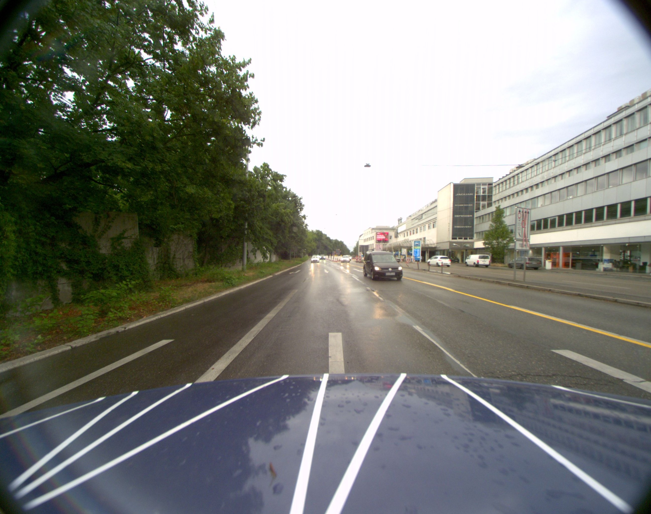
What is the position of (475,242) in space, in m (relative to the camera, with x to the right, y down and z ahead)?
(34.46, -3.98, 53.04)

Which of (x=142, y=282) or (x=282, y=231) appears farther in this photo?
(x=282, y=231)

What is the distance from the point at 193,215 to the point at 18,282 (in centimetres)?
469

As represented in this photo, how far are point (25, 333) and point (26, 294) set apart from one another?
118 inches

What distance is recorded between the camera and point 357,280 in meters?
14.3

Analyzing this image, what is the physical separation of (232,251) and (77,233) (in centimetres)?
1136

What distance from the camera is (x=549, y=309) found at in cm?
665

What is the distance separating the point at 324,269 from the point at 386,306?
18.8m

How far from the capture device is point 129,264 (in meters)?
8.44

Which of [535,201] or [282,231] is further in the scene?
[535,201]

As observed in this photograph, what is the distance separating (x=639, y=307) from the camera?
246 inches

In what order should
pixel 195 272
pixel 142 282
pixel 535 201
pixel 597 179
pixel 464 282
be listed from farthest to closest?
pixel 535 201 → pixel 597 179 → pixel 195 272 → pixel 464 282 → pixel 142 282

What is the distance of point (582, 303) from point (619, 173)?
29.2m

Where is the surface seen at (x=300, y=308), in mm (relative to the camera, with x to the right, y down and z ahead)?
(-867, 1594, 7457)

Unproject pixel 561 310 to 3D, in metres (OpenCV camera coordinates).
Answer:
(6.73, 1.45, 6.57)

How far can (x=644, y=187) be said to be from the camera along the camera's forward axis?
69.5ft

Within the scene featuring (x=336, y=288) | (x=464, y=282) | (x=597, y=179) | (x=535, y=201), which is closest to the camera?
(x=336, y=288)

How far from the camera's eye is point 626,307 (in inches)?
256

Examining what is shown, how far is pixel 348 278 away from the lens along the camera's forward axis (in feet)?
52.5

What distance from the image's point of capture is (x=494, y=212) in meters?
39.1

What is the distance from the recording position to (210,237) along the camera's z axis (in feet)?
54.0

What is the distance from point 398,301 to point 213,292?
808 centimetres

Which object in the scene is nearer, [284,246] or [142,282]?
[142,282]
